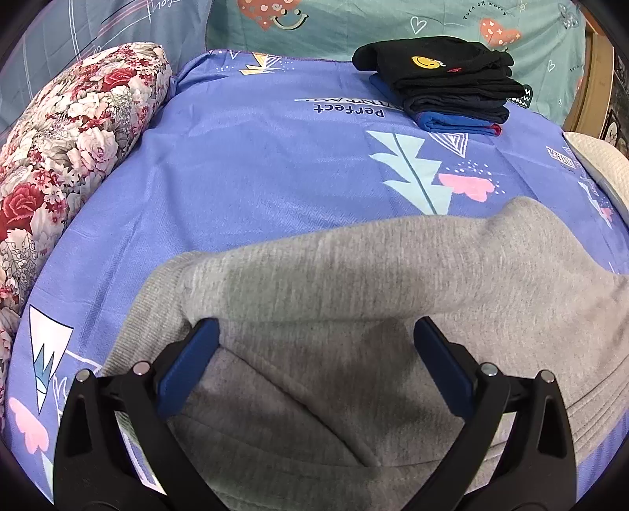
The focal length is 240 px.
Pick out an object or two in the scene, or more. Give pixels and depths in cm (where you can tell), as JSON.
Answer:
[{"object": "floral pillow", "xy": [67, 149]}, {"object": "purple printed sheet", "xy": [256, 165], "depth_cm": 24.3}]

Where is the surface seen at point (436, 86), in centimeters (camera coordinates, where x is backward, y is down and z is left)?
(-25.2, -23.2, -17.4)

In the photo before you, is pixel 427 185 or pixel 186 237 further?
pixel 427 185

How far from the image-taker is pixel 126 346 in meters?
0.081

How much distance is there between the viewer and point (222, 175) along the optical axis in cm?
23.5

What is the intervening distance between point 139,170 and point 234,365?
300mm

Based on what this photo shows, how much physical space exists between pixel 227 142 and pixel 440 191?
258mm

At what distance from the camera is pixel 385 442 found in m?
0.082

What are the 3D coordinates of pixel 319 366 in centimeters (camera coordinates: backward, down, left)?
(-10.2, 5.3, -0.2)

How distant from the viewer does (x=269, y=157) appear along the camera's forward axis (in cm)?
25.1

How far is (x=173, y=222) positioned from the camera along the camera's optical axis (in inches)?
7.73

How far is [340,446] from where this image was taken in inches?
3.34

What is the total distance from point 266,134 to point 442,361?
0.959 feet

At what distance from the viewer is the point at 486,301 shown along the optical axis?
0.356 feet

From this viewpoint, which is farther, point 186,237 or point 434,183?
point 434,183

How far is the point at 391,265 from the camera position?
0.105 metres

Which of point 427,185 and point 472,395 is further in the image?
point 427,185

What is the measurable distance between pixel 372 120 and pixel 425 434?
348 mm
